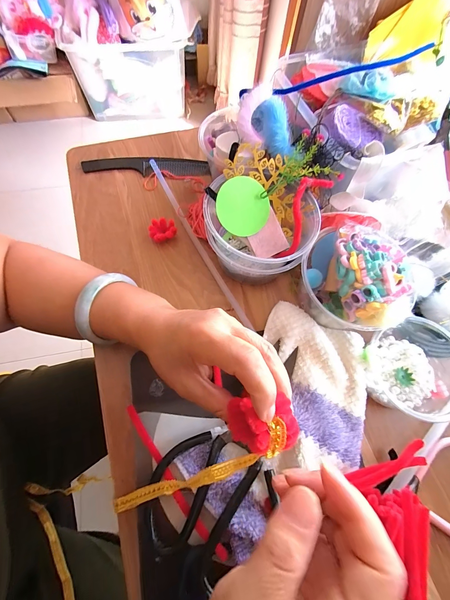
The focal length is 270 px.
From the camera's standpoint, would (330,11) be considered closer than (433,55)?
Yes

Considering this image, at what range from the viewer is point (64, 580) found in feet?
1.206

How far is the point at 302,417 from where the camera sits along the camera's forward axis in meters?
0.241

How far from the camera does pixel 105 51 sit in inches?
43.29

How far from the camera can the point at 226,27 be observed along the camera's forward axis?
107.1 cm

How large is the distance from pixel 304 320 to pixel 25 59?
5.365 feet

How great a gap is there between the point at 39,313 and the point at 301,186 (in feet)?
0.954

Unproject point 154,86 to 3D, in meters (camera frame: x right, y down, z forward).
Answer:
(-0.362, -1.088, 1.376)

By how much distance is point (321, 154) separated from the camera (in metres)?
0.283

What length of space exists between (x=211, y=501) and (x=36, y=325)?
0.240 m

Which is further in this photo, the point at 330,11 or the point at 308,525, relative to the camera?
the point at 330,11

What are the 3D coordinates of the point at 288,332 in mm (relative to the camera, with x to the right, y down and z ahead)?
(66, 34, 278)

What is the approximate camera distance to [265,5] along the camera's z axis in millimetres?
970

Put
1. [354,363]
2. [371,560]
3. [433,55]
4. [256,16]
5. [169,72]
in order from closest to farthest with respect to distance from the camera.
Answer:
[371,560] < [354,363] < [433,55] < [256,16] < [169,72]

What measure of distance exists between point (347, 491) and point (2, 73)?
1760 millimetres

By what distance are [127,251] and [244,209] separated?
155 millimetres

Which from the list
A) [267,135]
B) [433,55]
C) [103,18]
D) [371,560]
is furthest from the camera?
[103,18]

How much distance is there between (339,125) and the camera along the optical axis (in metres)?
0.283

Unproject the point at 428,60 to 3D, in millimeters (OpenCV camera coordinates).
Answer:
(260, -304, 343)

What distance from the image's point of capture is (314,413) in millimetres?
244

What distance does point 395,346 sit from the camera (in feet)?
0.932

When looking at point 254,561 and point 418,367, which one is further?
point 418,367

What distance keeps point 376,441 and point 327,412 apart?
0.218 ft
